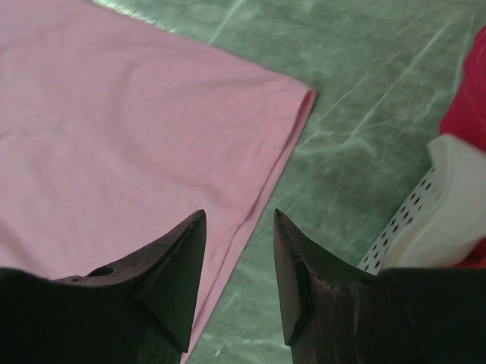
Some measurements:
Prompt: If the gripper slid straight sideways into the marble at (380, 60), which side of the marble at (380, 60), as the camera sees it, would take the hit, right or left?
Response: left

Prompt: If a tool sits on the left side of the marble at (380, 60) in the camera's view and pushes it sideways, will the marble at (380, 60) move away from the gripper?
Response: yes

